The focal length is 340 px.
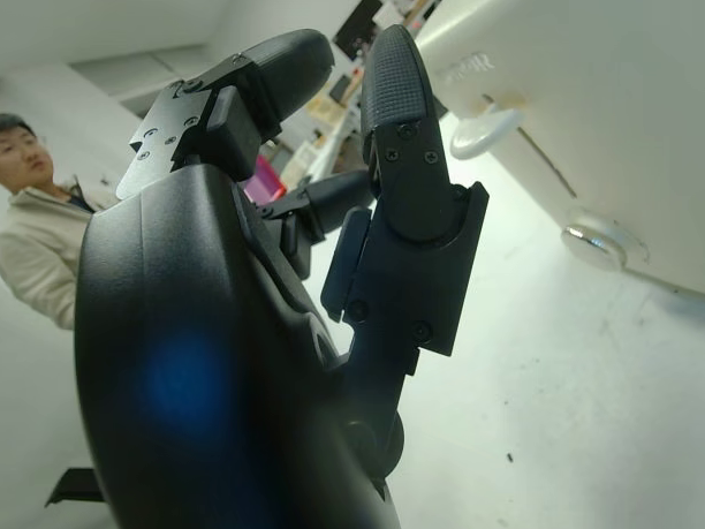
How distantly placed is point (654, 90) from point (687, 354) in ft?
0.508

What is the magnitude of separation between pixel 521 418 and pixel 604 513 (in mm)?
65

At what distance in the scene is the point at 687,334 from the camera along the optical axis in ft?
0.641

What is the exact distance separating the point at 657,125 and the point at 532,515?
0.207 meters

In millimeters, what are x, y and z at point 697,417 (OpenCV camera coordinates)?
(170, 76, 171)

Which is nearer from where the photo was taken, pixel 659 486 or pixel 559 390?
pixel 659 486

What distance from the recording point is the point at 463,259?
0.076 meters

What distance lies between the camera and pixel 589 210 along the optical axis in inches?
7.65

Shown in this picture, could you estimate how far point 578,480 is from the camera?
0.634 ft

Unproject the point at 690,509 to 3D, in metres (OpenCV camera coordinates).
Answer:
(0.152, 0.110, 0.152)

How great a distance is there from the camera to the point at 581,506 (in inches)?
7.31

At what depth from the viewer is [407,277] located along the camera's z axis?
3.01 inches

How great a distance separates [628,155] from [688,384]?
130 mm

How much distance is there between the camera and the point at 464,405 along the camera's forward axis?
272 mm

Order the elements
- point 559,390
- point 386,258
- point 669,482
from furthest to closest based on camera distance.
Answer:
point 559,390, point 669,482, point 386,258

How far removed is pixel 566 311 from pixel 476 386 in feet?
0.286

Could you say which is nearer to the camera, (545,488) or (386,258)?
(386,258)

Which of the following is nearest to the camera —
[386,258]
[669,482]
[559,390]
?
[386,258]

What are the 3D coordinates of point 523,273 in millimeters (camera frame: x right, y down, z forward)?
(150, 8, 306)

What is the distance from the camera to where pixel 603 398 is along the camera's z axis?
209 millimetres

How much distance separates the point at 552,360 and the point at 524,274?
0.084 m

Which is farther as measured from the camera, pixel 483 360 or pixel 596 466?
pixel 483 360

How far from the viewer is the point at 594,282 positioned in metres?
0.255
